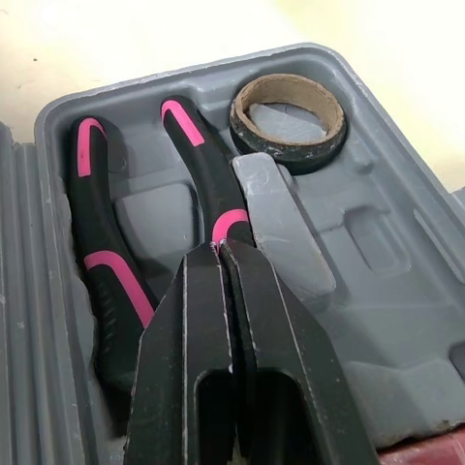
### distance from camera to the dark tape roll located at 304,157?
The depth is 130 mm.

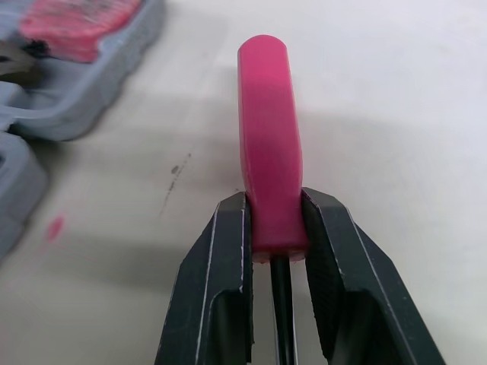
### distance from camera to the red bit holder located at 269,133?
The depth is 95 mm.

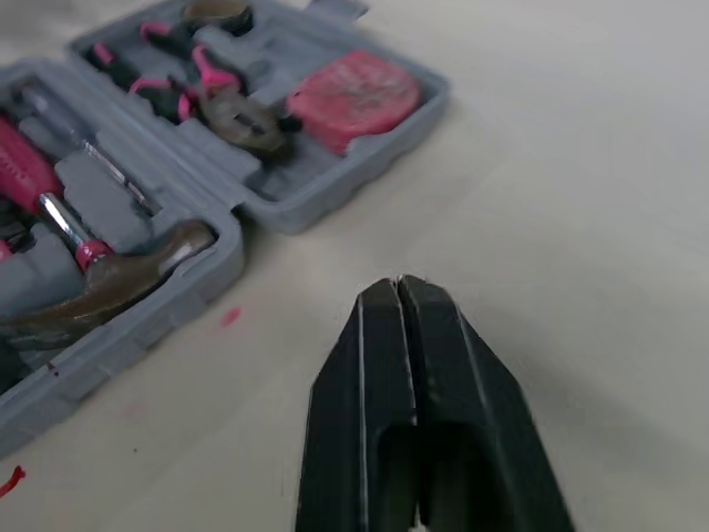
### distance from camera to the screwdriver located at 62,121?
The depth is 213 mm.

